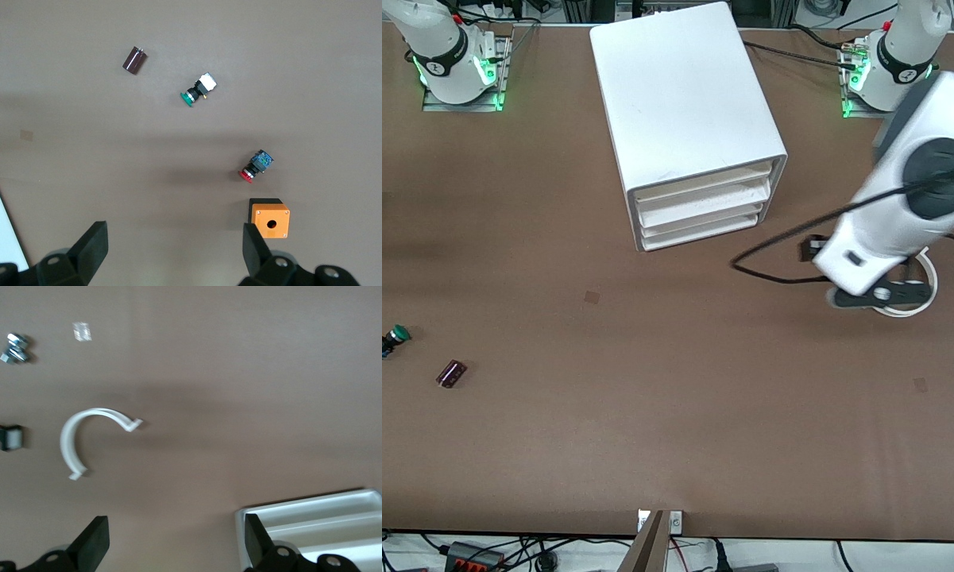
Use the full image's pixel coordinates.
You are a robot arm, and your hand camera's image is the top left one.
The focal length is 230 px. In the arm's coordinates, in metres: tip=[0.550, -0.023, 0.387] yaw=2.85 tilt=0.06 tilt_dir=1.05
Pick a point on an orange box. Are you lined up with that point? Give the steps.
Orange box: pixel (271, 219)
Where the gripper would land: (188, 141)
Gap right in the image ≈ 0.189 m
Gap up in the image ≈ -0.176 m
Image right, in the arm's axes = (cos(yaw), sin(yaw)) = (cos(2.85), sin(2.85)) = (-0.958, 0.287)
Image up, in the arm's axes = (-sin(yaw), cos(yaw)) = (-0.287, -0.958)
Move = gap right × image right + gap up × image up = 0.189 × (-0.958, 0.287) + (-0.176) × (-0.287, -0.958) = (-0.131, 0.223) m
New position = tip + move = (0.550, -0.023) + (-0.131, 0.223) = (0.419, 0.200) m
Distance to move = √((-0.131)² + 0.223²) = 0.259 m
Lined up (within 0.02 m)? 0.259 ≥ 0.02, so no
